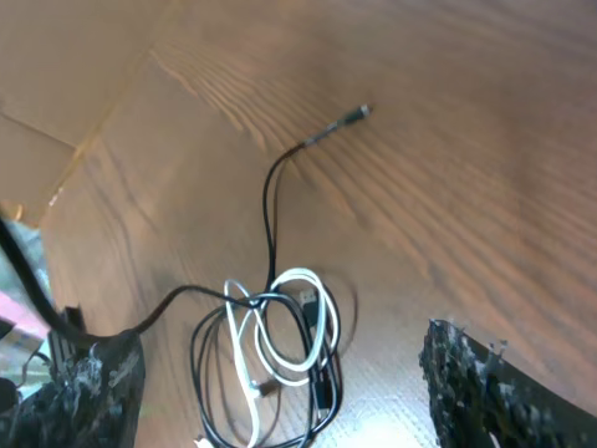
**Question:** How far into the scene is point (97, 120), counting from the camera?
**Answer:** 83.1 cm.

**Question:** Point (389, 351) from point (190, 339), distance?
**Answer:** 23.6 cm.

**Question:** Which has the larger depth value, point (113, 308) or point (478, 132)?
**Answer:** Point (113, 308).

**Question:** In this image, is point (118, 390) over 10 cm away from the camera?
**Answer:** No.

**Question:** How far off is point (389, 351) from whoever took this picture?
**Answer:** 31.1 cm.

